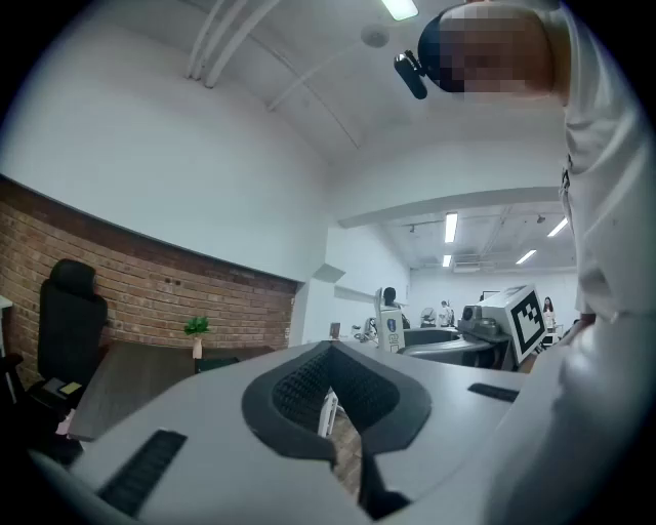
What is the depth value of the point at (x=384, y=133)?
Roughly 159.2 centimeters
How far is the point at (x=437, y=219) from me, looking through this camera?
Roughly 286.5 centimeters
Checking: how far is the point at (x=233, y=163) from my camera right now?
Roughly 99.8 centimeters
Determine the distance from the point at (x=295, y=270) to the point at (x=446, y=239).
Roughly 351.5 centimeters
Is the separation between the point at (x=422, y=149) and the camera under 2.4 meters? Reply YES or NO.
YES
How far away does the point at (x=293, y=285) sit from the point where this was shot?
Roughly 163.0 centimeters
